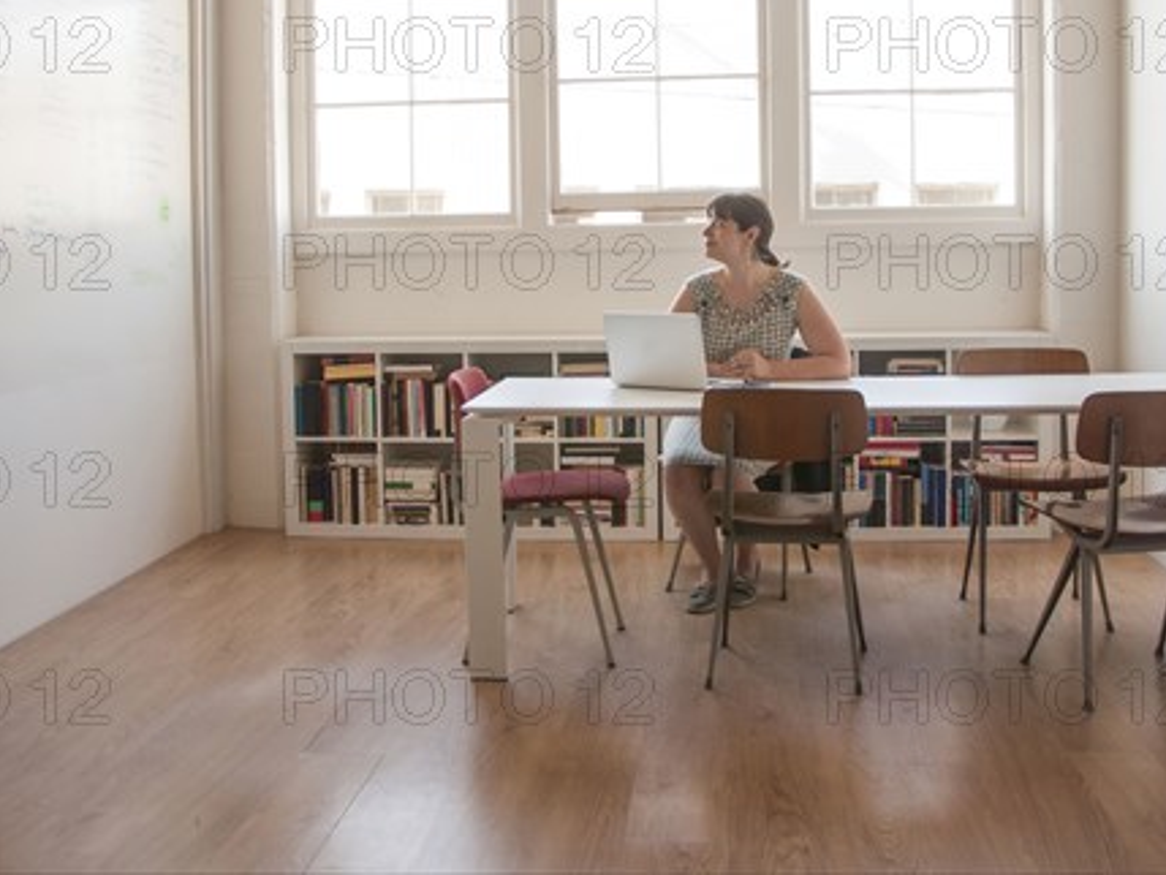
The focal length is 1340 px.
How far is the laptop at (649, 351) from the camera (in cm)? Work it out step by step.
Edge pixels: (606, 351), (705, 351)
True span ≈ 31.1 cm
Apparent span = 705 - 606 = 99 px
Depth = focal length × true span / apparent span = 1340 × 31.1 / 99 = 420.9 cm
